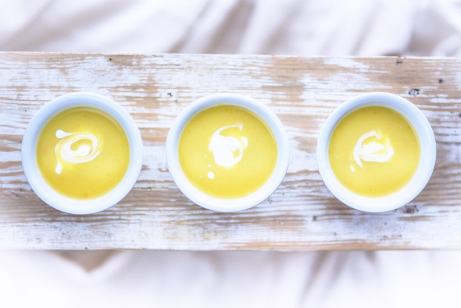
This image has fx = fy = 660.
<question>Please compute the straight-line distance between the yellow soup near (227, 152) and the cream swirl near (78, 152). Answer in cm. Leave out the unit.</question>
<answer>11.7</answer>
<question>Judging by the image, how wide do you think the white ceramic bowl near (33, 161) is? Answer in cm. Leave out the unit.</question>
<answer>9.4</answer>
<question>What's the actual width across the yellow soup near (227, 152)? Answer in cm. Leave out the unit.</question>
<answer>7.8</answer>
